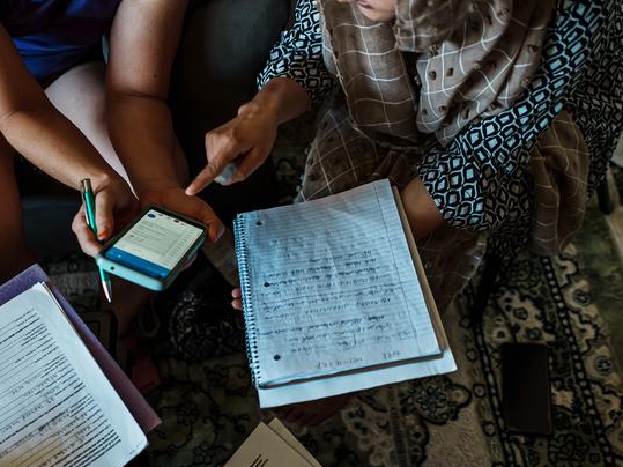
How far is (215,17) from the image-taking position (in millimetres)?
1251

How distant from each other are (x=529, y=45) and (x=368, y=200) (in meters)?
0.31

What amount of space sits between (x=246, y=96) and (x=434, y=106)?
417 millimetres

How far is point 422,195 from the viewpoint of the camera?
3.53 ft

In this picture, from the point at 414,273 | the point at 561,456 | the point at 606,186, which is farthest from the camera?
the point at 606,186

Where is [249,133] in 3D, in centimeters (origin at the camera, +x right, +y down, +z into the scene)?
(-10, -15, 102)

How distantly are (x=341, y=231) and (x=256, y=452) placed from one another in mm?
421

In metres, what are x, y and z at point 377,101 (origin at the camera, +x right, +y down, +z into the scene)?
(0.10, -0.21, 1.11)

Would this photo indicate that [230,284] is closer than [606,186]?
Yes

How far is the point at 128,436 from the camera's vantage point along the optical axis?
2.76 ft

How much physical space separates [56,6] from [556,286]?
123 centimetres

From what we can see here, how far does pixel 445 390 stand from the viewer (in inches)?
57.2

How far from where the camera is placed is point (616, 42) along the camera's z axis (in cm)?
104

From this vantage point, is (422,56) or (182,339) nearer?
(422,56)

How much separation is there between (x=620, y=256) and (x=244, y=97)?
0.97 meters

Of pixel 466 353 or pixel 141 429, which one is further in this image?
pixel 466 353

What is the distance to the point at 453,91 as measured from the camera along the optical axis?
101 cm

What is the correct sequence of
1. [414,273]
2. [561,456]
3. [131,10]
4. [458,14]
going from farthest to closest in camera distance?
[561,456] → [131,10] → [414,273] → [458,14]

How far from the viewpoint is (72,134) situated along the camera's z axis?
1.13m

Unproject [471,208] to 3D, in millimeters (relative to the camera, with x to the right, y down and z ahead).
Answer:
(235, -37, 1035)

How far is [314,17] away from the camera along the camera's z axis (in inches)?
45.0

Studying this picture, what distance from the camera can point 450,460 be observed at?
4.48 ft

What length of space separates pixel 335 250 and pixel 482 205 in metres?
0.23
